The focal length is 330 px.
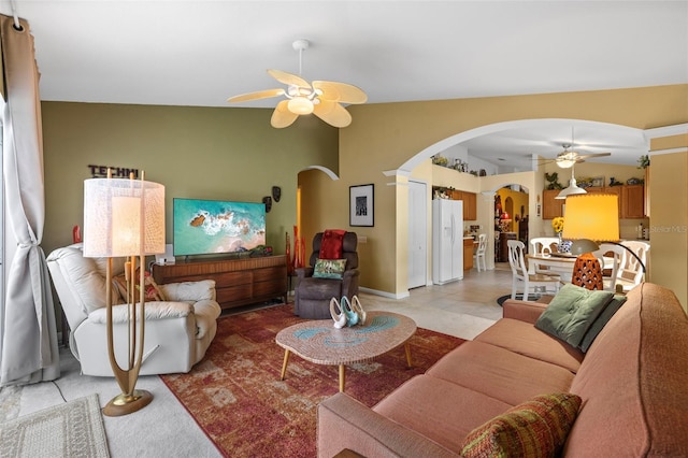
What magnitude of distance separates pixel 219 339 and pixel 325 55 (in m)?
2.94

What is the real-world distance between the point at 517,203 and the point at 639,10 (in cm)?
942

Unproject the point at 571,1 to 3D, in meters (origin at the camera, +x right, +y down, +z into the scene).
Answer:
(1.45, -1.45, 2.11)

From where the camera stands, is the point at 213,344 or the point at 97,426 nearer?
the point at 97,426

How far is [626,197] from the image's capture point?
7043 millimetres

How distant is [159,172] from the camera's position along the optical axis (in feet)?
13.8

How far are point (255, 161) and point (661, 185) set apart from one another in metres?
4.82

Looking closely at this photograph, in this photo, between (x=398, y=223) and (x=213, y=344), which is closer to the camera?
(x=213, y=344)

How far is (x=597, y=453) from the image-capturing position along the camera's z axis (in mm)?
659

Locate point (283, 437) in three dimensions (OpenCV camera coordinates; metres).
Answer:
(-0.34, 1.15, 1.83)

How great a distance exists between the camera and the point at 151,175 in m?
4.15

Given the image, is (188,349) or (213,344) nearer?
(188,349)

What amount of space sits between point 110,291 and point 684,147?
190 inches

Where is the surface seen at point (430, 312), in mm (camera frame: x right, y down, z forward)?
(1147, 1105, 4383)

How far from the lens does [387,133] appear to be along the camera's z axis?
5.16 metres

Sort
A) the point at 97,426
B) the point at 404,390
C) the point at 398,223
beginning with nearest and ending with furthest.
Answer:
1. the point at 404,390
2. the point at 97,426
3. the point at 398,223

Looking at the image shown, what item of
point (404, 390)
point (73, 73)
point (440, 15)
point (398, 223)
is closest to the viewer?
point (404, 390)

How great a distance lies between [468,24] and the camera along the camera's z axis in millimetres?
2424

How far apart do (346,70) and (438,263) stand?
4.12 meters

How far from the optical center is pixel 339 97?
266cm

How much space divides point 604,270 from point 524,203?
6984 mm

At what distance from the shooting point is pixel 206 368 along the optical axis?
2666 millimetres

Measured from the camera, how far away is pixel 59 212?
3.57 m
